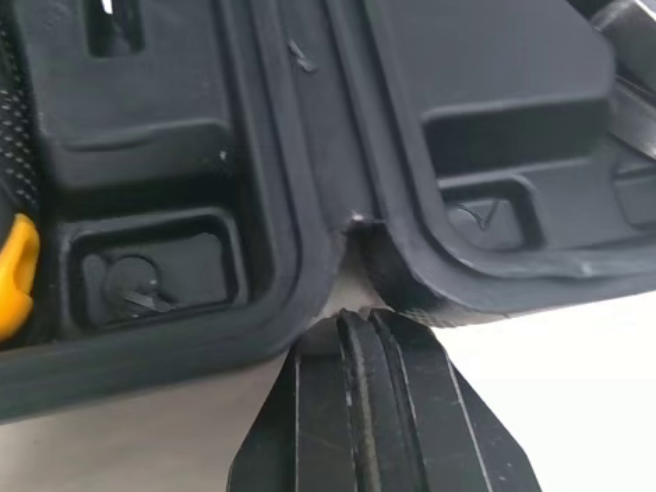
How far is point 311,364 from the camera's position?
7.4 cm

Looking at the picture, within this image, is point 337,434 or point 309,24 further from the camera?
point 309,24

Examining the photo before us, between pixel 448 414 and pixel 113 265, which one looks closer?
pixel 448 414

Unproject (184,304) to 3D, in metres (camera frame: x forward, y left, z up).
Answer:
(0.089, 0.024, -0.010)

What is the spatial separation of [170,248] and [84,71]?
3.3cm

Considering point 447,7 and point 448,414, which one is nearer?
point 448,414

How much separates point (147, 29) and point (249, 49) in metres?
0.019

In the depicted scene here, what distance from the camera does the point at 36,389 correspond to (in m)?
0.073

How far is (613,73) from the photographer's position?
0.112m

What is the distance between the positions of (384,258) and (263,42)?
0.041 metres

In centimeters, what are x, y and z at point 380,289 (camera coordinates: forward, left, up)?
(10.4, -1.0, -0.8)

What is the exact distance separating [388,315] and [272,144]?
33mm

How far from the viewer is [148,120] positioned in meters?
0.092

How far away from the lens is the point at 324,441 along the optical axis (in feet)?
0.200

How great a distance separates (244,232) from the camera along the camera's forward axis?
0.297 feet

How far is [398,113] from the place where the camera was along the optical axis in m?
0.091

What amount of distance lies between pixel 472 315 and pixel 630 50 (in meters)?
0.068

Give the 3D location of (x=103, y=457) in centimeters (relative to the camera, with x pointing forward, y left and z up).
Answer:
(8.7, 3.7, -3.5)

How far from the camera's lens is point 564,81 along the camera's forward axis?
0.360ft

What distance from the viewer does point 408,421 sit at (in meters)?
0.064
